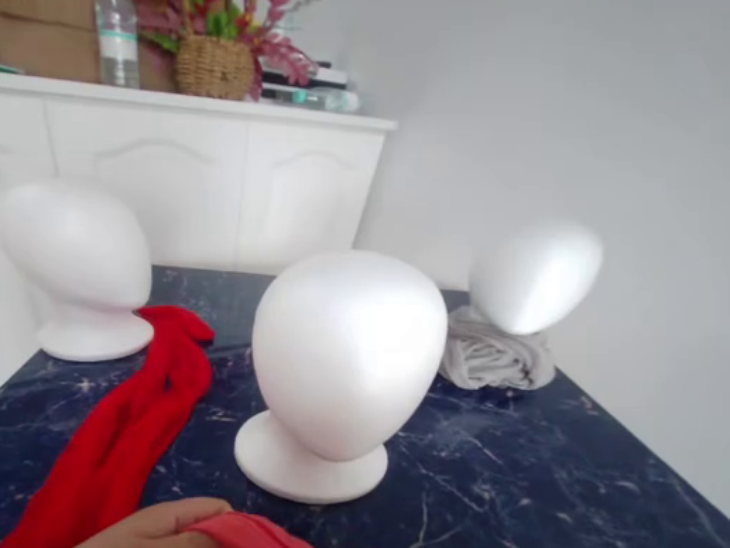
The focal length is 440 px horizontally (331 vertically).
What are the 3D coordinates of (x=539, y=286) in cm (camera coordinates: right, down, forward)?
(22.6, 2.9, 66.8)

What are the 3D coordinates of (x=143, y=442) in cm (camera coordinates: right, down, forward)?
(-22.4, 22.5, 38.7)

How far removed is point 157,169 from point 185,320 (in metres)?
0.47

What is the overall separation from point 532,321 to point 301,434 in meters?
0.45

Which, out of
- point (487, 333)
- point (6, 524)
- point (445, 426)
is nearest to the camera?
point (6, 524)

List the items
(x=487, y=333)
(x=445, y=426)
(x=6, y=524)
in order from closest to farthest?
(x=6, y=524) → (x=445, y=426) → (x=487, y=333)

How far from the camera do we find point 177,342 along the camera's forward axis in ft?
2.00

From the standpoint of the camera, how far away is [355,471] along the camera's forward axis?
387 mm

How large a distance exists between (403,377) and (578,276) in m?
0.44

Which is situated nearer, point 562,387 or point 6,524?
point 6,524

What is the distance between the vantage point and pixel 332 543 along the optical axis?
33.0 centimetres

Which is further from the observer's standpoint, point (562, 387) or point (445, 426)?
point (562, 387)

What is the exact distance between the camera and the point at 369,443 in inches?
12.51

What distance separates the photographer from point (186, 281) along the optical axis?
2.873ft

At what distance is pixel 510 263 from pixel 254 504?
0.53 meters

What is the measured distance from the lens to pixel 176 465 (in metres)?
0.38

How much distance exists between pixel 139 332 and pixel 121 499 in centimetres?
33.4

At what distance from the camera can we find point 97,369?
52.2cm

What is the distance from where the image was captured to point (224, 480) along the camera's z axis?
37.4cm

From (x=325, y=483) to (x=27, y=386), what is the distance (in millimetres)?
395

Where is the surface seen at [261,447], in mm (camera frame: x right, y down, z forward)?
(-99, 227, 398)

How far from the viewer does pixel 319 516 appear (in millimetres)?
358
